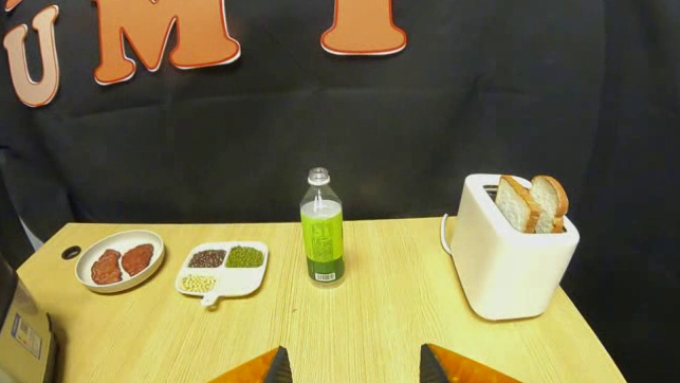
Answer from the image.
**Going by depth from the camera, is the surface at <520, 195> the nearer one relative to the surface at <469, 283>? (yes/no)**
Yes

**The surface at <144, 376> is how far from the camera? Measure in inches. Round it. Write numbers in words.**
Thirteen inches

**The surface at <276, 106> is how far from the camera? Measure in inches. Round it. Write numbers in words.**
Twenty-five inches

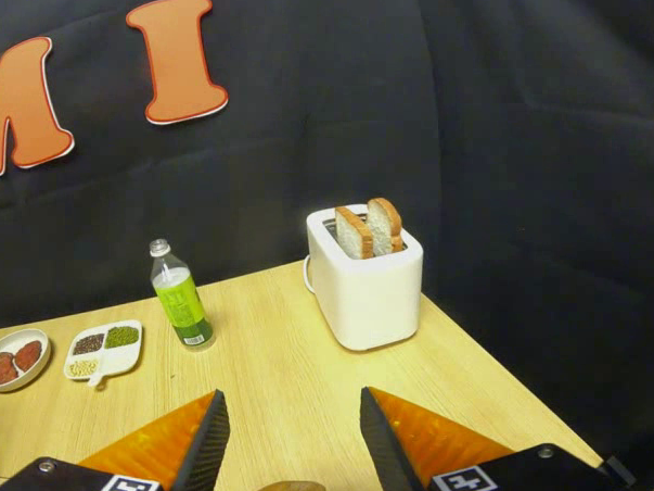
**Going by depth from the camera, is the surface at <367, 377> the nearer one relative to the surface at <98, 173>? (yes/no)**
Yes

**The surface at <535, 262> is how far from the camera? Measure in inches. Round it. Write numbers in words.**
Twenty-five inches

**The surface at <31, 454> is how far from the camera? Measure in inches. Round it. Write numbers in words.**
Eleven inches

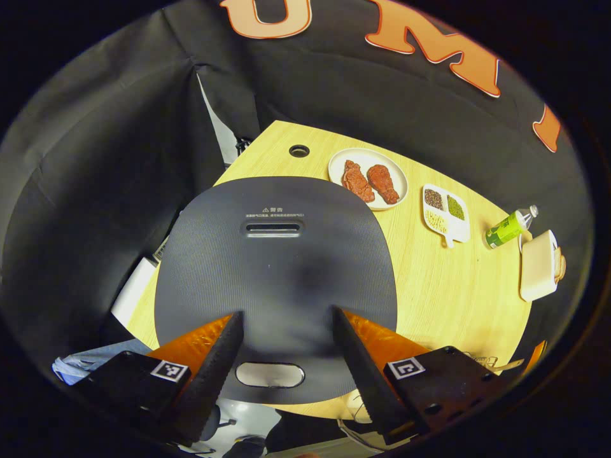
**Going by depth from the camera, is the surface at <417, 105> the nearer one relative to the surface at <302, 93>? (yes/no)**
Yes

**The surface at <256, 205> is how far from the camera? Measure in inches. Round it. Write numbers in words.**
Eight inches

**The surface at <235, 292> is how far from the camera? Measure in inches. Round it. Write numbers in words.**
Six inches

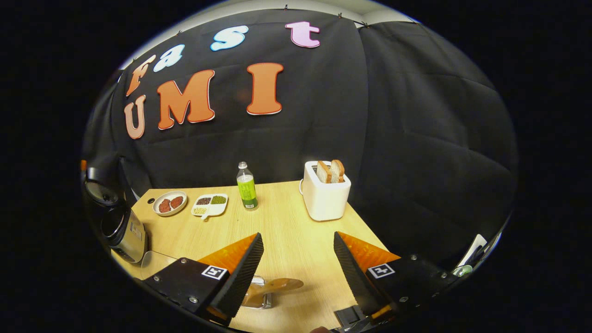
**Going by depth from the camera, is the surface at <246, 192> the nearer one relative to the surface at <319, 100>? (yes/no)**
Yes

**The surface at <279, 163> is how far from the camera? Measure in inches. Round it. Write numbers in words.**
Twenty-nine inches

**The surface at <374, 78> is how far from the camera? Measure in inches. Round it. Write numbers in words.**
Twenty-three inches

